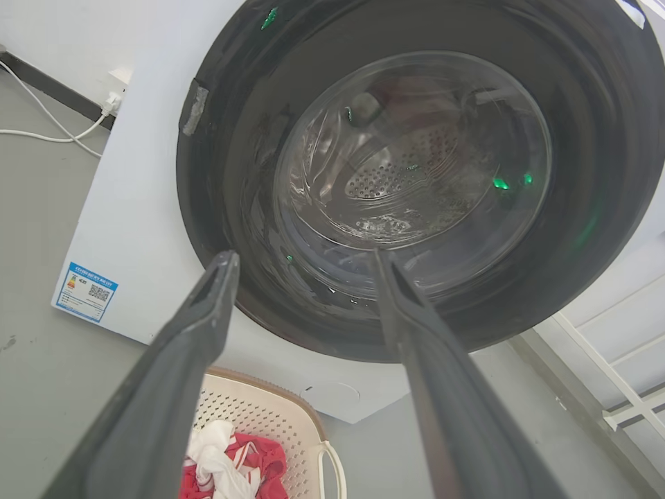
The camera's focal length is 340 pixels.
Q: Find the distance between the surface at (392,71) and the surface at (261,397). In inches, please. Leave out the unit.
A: 19.1
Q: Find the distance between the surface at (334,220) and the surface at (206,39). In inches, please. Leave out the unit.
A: 10.1
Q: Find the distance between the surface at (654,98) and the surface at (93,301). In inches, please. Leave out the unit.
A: 28.4
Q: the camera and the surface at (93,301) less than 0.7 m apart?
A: Yes.
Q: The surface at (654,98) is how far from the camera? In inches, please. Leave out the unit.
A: 12.0
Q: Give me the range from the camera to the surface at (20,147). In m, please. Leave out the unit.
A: 0.703
